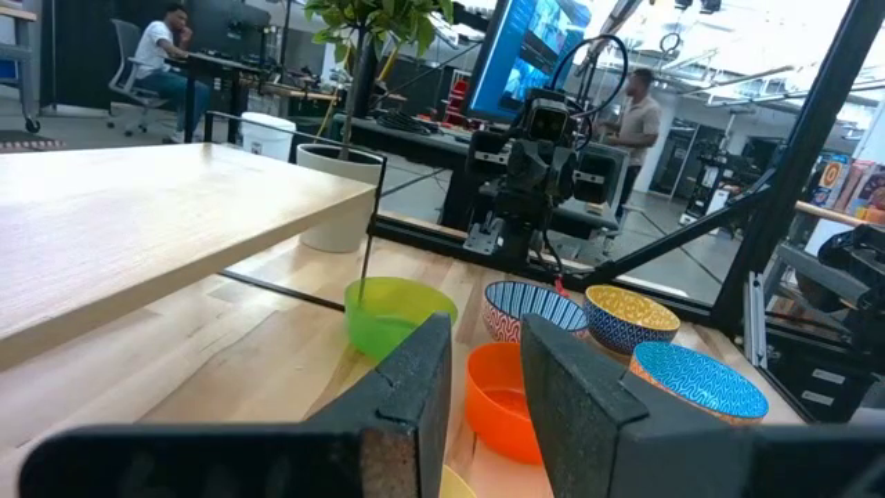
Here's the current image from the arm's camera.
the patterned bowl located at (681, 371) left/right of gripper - Right
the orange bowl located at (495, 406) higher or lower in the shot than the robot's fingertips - Lower
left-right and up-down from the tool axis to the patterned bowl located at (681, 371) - Right 22.8 centimeters / down 21.3 centimeters
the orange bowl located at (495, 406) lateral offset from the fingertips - Right 2.6 centimeters
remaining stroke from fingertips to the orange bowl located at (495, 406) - 17.6 centimeters
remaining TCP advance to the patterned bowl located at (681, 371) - 29.1 centimeters
